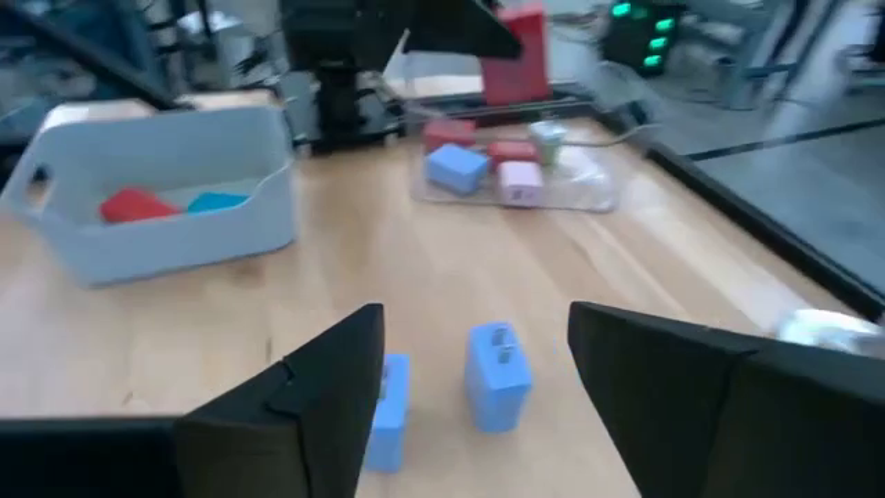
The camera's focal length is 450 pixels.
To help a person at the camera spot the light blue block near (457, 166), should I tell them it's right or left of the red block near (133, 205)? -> Right.
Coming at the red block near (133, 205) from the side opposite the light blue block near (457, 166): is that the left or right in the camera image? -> Left.
